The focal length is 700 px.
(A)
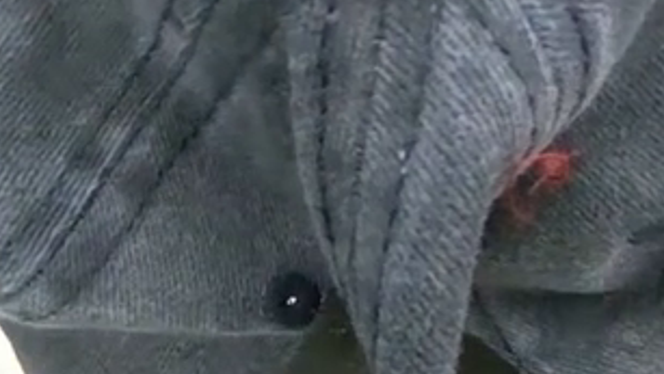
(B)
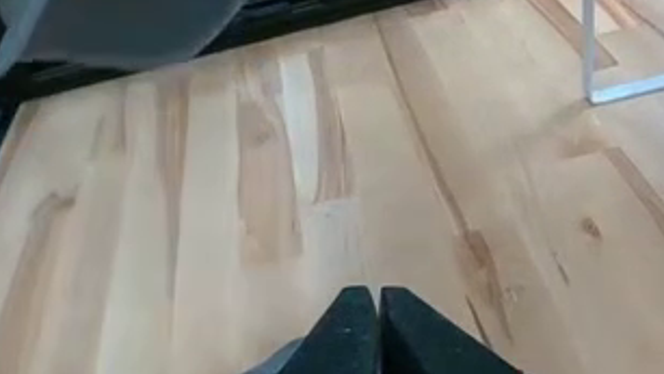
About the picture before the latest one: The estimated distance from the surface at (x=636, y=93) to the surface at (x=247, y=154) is 0.054 m.
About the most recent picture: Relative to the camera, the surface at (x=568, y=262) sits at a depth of 0.405 m.
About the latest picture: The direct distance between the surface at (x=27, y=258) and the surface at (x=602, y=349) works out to 0.397 m.
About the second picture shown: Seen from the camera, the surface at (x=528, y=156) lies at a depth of 0.489 m.
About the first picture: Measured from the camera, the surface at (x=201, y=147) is 0.102 m away.
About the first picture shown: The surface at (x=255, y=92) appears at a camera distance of 0.095 m.
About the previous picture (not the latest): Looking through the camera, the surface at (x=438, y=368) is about 0.074 m away.
